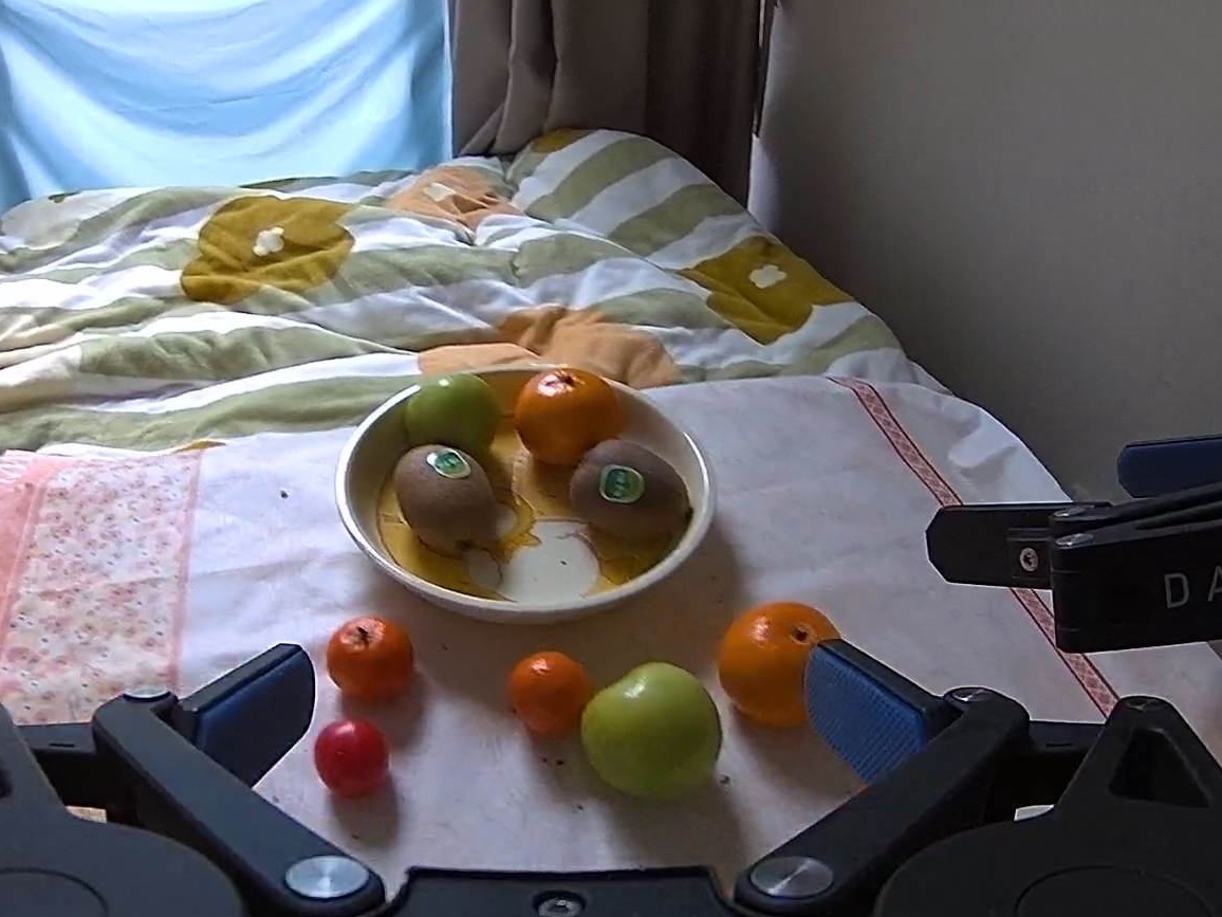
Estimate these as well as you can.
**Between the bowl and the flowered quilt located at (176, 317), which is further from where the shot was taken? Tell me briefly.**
That's the flowered quilt.

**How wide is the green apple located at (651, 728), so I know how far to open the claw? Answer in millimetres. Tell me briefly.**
That'd be about 54 mm.

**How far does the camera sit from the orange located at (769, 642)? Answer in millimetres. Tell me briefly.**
It's 328 mm away.

